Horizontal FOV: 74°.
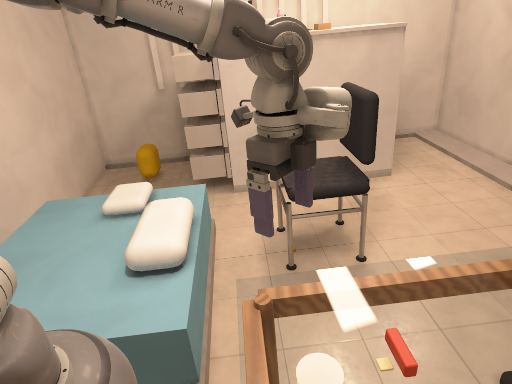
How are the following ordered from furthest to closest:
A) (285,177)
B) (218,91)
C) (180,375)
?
(218,91)
(285,177)
(180,375)

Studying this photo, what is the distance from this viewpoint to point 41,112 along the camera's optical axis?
2.976 metres

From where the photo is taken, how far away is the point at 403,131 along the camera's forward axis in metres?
4.420

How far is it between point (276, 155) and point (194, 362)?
116.7cm

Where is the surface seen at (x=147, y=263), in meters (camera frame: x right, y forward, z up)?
(-0.476, 1.482, -0.313)

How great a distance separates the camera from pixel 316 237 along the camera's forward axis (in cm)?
252.3

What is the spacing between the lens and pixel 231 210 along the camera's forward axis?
3013 millimetres

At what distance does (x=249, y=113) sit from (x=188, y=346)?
1.073 meters

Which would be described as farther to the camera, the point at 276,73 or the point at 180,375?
the point at 180,375

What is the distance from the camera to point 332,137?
0.430 metres

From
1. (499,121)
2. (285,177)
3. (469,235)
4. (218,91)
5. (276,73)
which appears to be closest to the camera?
(276,73)

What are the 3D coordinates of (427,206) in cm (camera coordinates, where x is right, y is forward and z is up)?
(141.6, 279.2, -12.0)

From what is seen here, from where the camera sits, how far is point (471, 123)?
12.376ft

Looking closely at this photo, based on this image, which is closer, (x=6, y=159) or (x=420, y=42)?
(x=6, y=159)

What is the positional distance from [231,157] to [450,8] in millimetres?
3074

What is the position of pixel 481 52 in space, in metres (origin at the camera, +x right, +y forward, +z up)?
(2.339, 3.506, 1.447)

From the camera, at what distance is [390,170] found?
3.365m

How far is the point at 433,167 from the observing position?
3482 millimetres

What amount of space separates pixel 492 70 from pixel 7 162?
14.433ft

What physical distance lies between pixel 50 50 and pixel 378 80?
3084 mm

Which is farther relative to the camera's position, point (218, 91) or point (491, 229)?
point (218, 91)

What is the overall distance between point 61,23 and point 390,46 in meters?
3.273

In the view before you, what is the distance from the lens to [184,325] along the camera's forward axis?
1242mm
